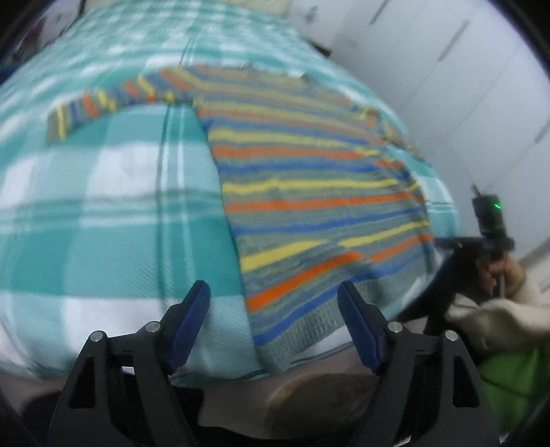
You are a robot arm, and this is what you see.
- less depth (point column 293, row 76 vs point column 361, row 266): Point column 361, row 266.
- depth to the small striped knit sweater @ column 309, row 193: 22.9 centimeters.
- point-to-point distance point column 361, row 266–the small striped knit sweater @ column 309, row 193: 9.6 centimeters.
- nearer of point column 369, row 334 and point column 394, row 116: Point column 369, row 334.
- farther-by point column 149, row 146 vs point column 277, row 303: 3.7 centimeters.
